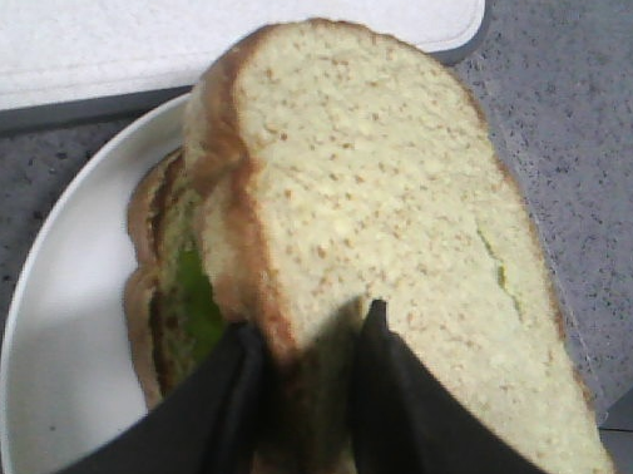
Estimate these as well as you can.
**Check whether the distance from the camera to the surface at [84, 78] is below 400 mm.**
Yes

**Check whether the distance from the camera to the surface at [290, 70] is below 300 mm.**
Yes

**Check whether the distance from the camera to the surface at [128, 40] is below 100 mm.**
No

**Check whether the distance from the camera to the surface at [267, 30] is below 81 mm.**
No

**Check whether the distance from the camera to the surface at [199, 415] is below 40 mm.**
No

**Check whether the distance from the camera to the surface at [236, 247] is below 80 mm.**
No

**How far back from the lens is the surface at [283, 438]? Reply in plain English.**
The surface at [283, 438] has a depth from the camera of 113 mm.

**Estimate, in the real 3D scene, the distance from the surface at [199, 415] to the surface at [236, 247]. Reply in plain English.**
Going straight from the surface at [199, 415] to the surface at [236, 247] covers 39 mm.

